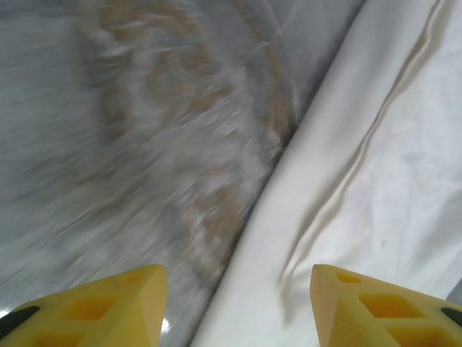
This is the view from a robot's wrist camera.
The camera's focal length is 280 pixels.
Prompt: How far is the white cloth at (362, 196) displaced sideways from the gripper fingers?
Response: Right 7.2 cm.

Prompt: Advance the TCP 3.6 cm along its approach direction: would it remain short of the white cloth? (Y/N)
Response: Y.

